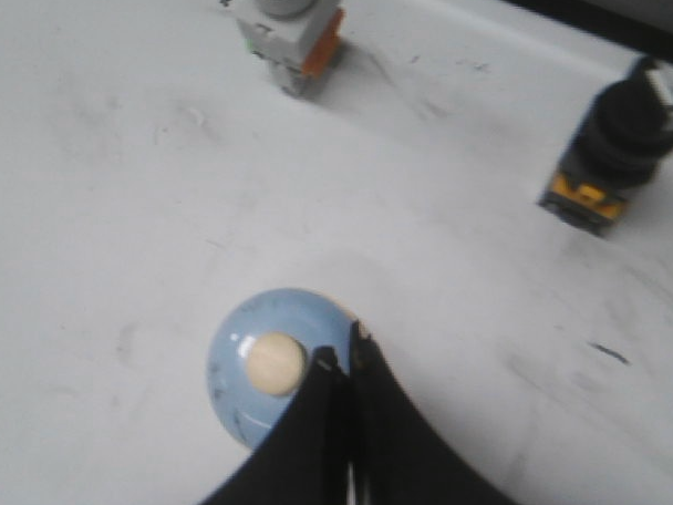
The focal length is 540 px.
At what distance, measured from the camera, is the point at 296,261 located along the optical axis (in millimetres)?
230

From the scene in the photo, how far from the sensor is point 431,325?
0.718ft

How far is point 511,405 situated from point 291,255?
0.10 metres

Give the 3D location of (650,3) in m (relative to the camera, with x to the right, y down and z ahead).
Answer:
(0.134, -0.106, 0.232)

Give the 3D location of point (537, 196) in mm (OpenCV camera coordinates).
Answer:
(85, -24, 230)

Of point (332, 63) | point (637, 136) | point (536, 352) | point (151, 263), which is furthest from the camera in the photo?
point (332, 63)

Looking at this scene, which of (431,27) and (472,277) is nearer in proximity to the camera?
(472,277)

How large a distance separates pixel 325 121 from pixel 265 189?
43mm

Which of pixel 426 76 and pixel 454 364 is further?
pixel 426 76

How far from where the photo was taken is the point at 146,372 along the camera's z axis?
8.72 inches

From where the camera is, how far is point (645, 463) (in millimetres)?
199

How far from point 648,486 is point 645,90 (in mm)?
137

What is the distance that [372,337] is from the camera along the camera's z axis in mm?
219

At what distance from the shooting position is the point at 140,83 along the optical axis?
26.1 cm

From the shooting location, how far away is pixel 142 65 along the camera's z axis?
26.4cm

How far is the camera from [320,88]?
0.25 m

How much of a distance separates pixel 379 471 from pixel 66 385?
19.1cm

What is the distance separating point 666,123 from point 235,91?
178 mm

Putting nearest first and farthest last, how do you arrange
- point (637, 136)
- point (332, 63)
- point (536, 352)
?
point (637, 136)
point (536, 352)
point (332, 63)

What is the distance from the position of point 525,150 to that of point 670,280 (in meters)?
0.08

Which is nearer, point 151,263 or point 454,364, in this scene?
point 454,364

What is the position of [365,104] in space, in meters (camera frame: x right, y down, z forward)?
(0.013, -0.068, 0.249)

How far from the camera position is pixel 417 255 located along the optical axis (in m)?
0.23
